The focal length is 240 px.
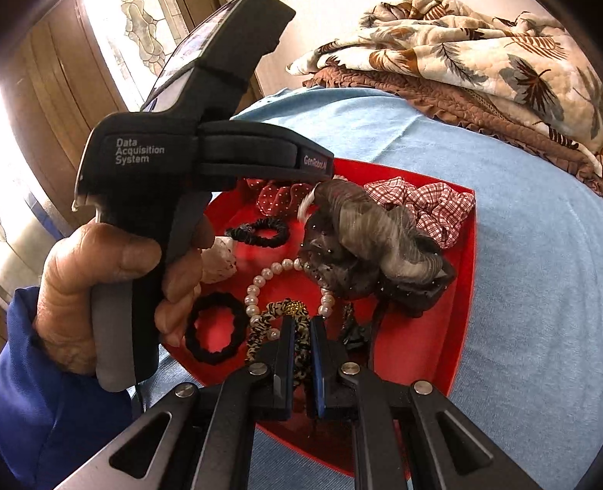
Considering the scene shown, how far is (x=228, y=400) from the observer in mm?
57

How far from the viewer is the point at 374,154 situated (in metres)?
0.296

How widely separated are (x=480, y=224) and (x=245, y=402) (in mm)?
246

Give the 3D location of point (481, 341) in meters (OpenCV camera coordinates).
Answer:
(0.129, 0.065, 0.120)

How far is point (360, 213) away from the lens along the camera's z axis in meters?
0.112

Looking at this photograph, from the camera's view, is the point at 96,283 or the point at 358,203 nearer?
the point at 96,283

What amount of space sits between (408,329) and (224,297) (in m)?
0.139

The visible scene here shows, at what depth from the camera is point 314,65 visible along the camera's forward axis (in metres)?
0.574

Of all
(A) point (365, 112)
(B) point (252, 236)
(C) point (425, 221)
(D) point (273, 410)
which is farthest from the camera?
(A) point (365, 112)

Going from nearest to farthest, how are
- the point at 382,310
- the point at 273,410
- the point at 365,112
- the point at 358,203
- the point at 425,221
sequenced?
the point at 273,410 → the point at 358,203 → the point at 382,310 → the point at 425,221 → the point at 365,112

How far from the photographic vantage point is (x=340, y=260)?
0.136 meters

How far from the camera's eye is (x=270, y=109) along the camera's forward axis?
500 millimetres

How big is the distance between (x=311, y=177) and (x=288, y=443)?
123 mm

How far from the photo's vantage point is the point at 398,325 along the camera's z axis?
0.464ft

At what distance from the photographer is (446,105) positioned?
35.0cm

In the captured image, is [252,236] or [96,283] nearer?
[96,283]

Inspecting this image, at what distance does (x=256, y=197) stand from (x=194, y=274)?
6.62 inches

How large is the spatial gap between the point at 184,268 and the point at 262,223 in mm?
127

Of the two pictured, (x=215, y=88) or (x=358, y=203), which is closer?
(x=215, y=88)

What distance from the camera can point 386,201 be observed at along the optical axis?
17.6cm

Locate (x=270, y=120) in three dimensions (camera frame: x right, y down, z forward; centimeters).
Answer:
(-7.2, -29.2, 49.4)

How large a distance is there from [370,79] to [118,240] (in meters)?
0.619

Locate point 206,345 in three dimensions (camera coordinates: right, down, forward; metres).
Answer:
(-0.071, 0.074, 0.154)
